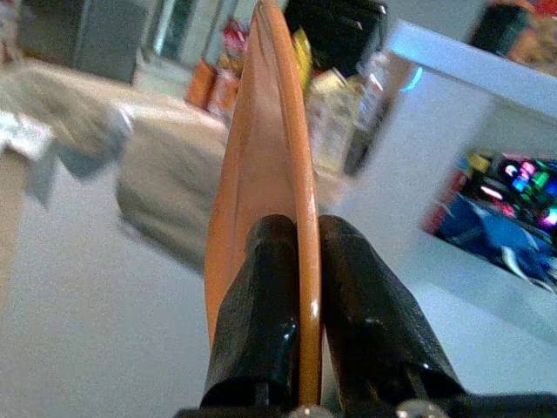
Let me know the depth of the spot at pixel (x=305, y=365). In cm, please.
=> 6.1
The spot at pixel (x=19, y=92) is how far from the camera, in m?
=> 0.544
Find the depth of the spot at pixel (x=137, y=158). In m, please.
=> 0.510
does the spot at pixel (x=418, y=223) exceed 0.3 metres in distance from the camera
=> yes
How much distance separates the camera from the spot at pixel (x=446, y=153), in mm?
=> 406
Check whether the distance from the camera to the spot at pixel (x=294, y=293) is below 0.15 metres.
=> yes
